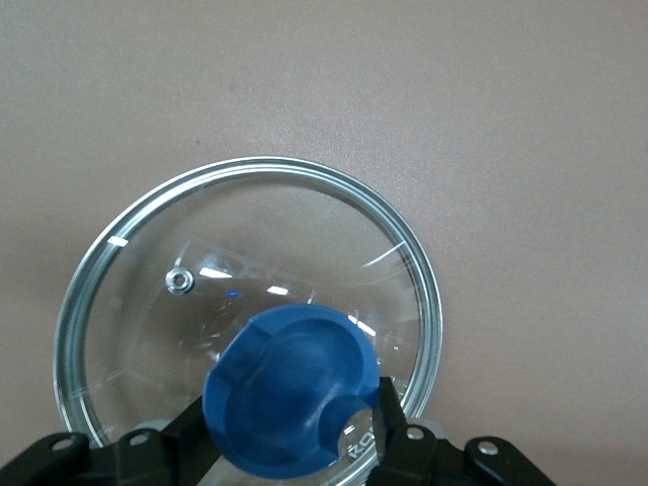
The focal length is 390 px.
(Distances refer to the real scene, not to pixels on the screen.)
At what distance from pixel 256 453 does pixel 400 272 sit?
10.6cm

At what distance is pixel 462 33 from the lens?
0.20m

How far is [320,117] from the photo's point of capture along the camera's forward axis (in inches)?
7.64

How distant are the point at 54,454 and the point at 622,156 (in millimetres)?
275

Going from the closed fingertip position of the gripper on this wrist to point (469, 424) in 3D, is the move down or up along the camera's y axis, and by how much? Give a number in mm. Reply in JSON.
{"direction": "down", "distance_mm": 33}

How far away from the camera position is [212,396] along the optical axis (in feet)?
0.41

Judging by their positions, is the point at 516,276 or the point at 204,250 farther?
the point at 516,276

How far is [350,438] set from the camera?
7.51 inches

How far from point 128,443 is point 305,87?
0.538 feet

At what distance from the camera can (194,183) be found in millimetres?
184

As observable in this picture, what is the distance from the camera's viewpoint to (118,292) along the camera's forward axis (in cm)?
18.1

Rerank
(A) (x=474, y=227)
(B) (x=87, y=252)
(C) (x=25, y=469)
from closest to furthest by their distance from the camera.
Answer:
(C) (x=25, y=469) < (B) (x=87, y=252) < (A) (x=474, y=227)

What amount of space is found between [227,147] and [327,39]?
7.2 centimetres

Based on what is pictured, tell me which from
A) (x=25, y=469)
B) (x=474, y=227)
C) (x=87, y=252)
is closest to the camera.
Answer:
(x=25, y=469)

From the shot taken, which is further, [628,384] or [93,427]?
[628,384]

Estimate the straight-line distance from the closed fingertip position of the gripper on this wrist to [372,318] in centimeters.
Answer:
5.3

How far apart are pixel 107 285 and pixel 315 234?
99 mm

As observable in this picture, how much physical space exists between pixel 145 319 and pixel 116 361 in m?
0.02

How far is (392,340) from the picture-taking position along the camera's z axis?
19.8 cm

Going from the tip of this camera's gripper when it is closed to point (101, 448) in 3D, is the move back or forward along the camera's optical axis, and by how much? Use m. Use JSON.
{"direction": "back", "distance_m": 0.058}

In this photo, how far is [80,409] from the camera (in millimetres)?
176

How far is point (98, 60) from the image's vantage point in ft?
0.60

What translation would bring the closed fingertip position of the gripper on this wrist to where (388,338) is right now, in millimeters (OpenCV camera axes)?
(41, -16, 33)

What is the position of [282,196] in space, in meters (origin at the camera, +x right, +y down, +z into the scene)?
(-0.021, -0.024, 0.188)

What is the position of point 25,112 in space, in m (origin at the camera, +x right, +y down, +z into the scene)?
(-0.140, -0.062, 0.181)

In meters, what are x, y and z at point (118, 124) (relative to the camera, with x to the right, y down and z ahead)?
(-0.099, -0.059, 0.185)

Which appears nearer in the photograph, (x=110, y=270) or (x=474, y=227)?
(x=110, y=270)
